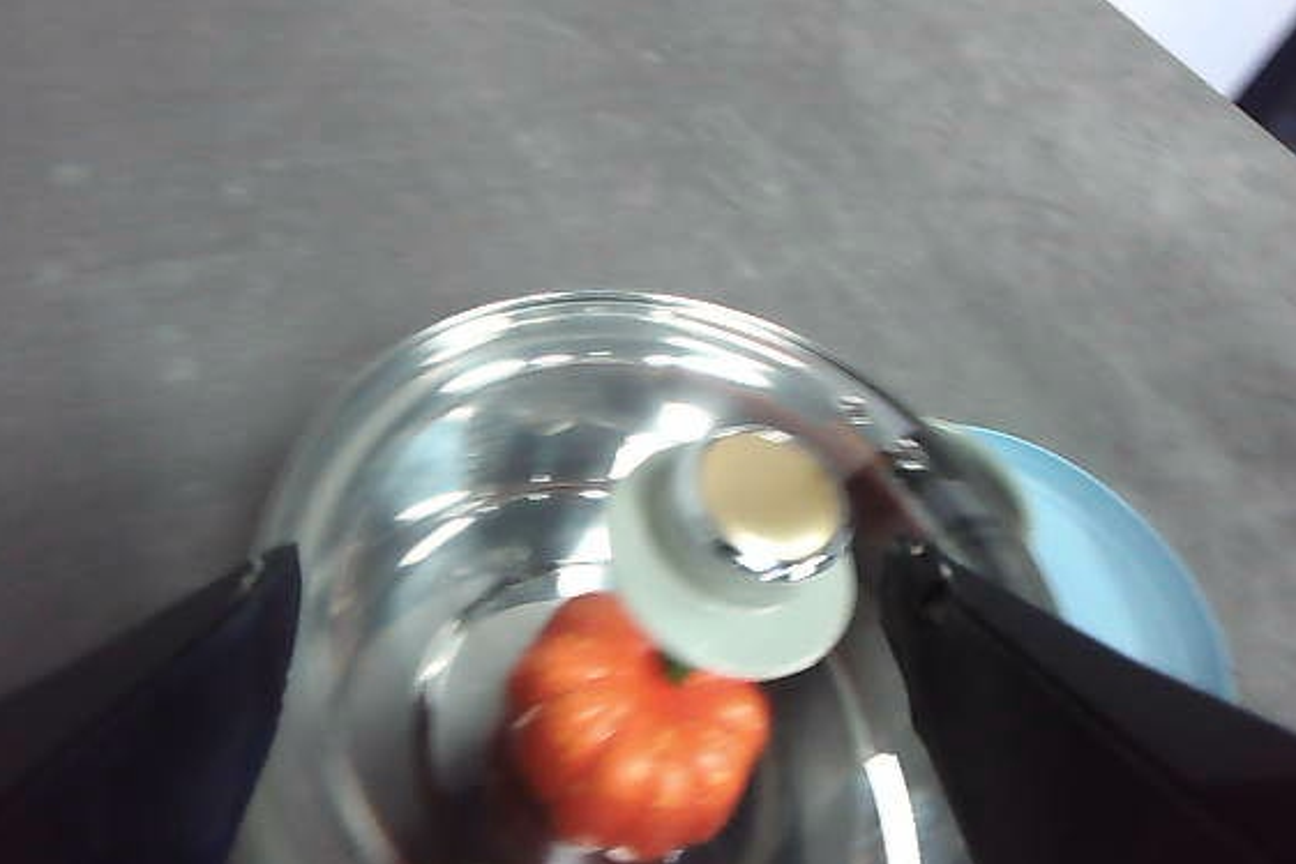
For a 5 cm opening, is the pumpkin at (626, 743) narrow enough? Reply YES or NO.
NO
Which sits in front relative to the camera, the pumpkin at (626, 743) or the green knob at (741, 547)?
green knob
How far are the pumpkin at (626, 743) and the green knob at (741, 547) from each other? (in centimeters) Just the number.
8
